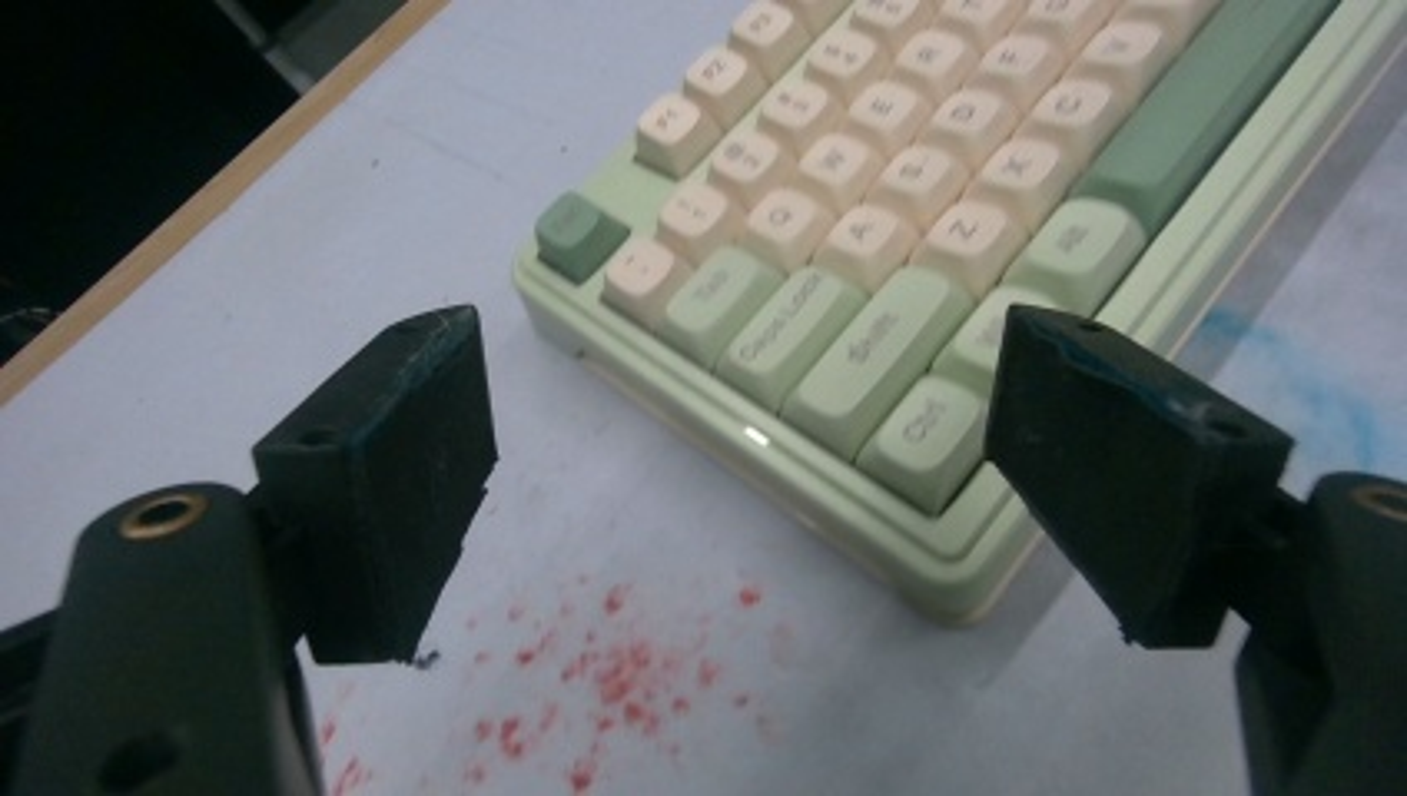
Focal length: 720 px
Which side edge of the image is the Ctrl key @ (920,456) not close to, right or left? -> left
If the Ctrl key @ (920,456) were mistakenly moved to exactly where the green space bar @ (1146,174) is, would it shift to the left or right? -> right
